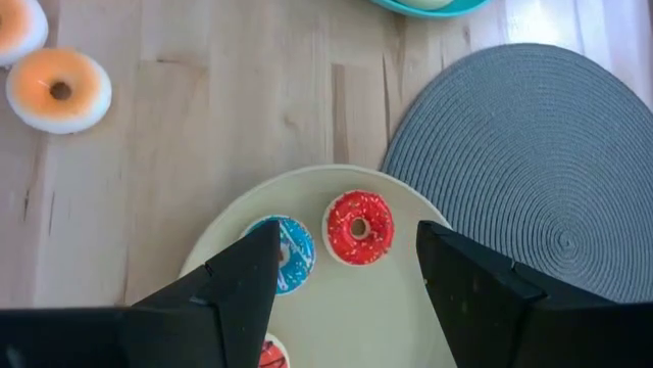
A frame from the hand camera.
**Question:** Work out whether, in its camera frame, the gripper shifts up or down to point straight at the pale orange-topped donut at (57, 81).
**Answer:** Up

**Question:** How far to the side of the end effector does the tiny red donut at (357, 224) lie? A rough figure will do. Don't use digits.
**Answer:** Right twelve millimetres

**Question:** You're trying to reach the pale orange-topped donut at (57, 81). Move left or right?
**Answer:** Left

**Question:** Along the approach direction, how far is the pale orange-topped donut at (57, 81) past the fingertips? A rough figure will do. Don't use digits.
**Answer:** Ninety-nine millimetres

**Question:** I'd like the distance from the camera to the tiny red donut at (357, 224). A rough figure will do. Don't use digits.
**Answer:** Two hundred twenty-eight millimetres

